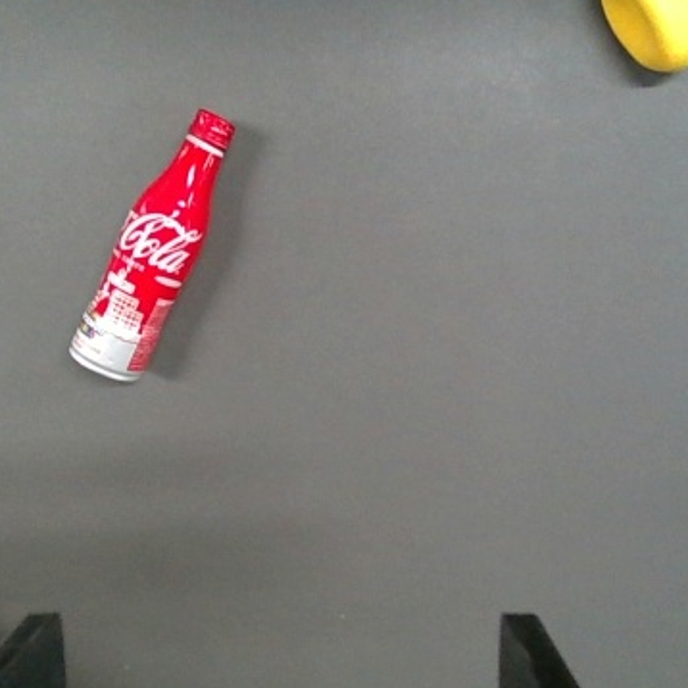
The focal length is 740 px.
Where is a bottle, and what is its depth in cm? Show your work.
Pixel: (164, 233)
Opposite edges: (99, 373), (218, 115)
Span in the image = sqrt((218 - 99)^2 + (373 - 115)^2) = 284 px
Actual span ≈ 19.2 cm
Depth = focal length * actual span / span in the image = 740 * 19.2 / 284 = 50.0 cm
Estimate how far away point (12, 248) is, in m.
0.532
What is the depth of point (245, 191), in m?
0.522
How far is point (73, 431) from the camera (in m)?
0.554
